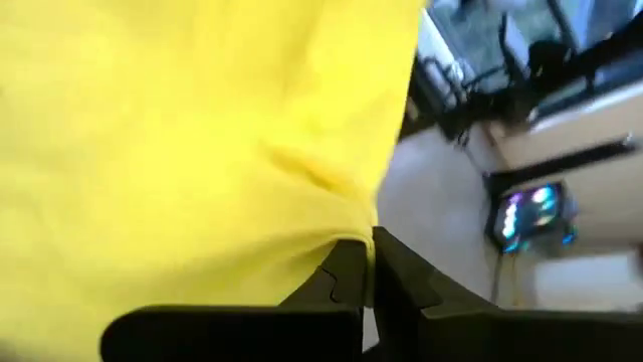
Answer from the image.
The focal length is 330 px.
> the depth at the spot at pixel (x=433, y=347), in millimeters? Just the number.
49
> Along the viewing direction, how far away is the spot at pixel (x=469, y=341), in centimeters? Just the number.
3.9
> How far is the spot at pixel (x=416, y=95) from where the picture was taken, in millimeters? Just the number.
684
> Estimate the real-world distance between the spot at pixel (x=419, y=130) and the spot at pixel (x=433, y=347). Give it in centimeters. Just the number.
72.1
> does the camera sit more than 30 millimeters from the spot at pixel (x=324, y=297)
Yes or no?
Yes
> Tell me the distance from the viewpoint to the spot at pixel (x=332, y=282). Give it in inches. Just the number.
2.6
